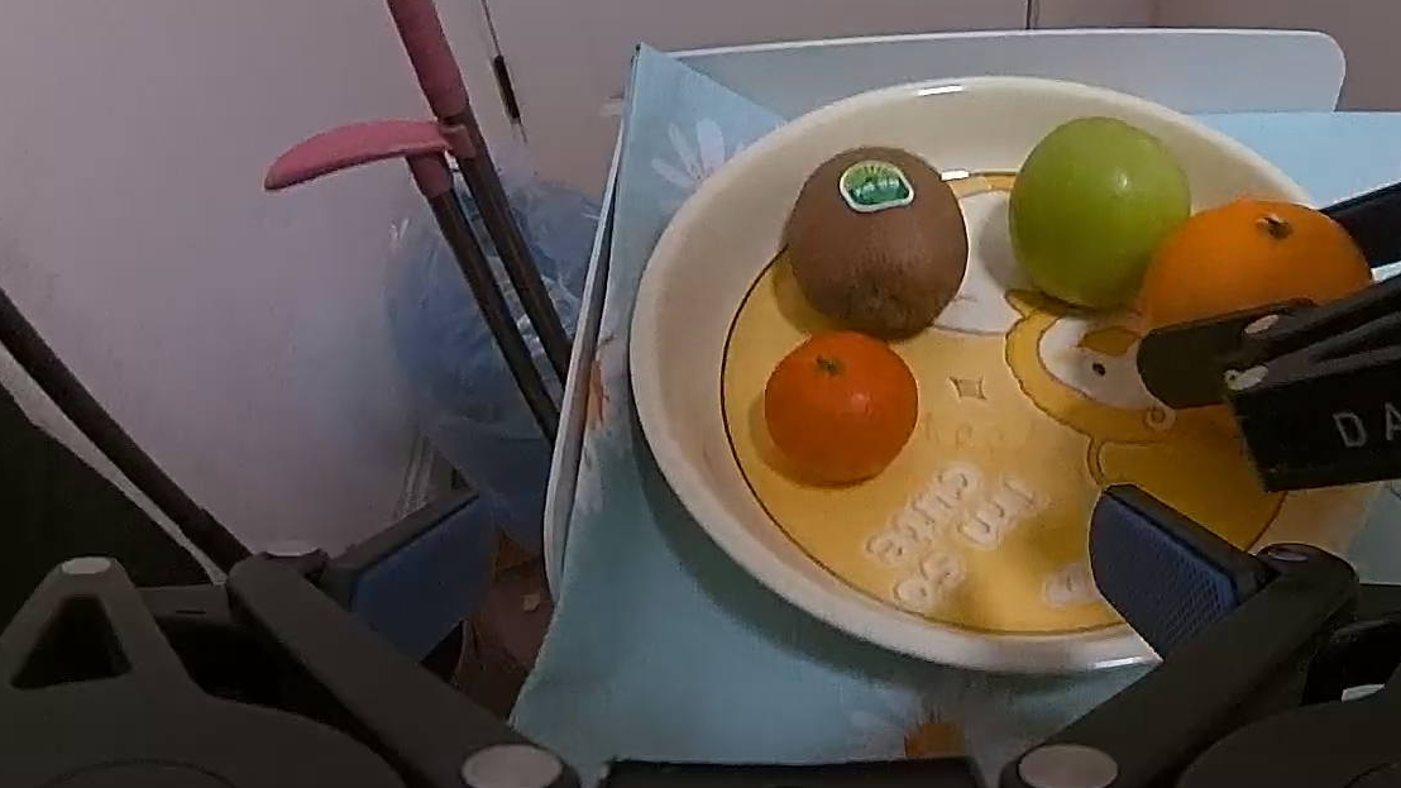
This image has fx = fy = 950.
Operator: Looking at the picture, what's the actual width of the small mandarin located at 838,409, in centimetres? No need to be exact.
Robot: About 4 centimetres, judging by the image.
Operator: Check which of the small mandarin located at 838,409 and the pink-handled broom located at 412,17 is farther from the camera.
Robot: It would be the pink-handled broom.
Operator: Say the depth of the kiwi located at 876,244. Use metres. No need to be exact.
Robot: The camera is 0.25 metres from the kiwi located at 876,244.
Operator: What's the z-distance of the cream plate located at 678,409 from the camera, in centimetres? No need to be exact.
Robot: I'd estimate 23 centimetres.
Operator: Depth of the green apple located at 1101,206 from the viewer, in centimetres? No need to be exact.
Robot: Close to 24 centimetres.
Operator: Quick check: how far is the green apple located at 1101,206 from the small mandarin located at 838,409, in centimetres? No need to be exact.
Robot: roughly 9 centimetres
